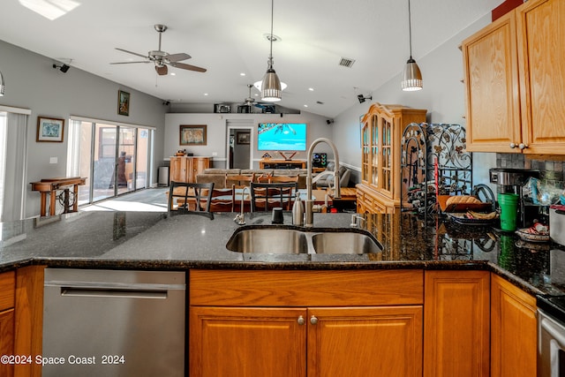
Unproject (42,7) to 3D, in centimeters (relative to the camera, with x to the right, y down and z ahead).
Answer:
(-283, -214, 353)

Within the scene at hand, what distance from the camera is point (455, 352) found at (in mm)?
1144

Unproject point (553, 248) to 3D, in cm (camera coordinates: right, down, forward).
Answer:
(120, 27, 133)

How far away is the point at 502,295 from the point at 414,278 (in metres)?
0.30

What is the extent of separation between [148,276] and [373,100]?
5000mm

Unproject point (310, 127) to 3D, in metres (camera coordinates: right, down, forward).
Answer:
(0.93, -2.04, 10.02)

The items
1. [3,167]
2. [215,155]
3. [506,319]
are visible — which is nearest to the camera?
[506,319]

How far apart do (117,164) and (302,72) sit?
5.39 meters

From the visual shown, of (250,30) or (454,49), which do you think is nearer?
(454,49)

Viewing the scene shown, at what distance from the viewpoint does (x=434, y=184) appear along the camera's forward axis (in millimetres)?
2189

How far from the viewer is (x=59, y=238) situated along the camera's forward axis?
4.68 ft

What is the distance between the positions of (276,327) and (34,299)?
3.10 ft

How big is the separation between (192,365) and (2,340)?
0.70m

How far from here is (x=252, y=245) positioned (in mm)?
1747

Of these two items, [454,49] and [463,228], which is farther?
[454,49]

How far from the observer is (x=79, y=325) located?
115 cm

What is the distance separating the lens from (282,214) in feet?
6.03

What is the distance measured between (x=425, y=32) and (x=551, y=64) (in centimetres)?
185

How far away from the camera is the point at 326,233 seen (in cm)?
172

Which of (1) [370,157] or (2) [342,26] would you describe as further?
(1) [370,157]

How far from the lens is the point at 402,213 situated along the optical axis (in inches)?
88.1

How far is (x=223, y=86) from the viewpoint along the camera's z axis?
7.85 meters

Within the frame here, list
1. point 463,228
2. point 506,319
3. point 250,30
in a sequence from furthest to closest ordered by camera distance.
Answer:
point 250,30 > point 463,228 > point 506,319
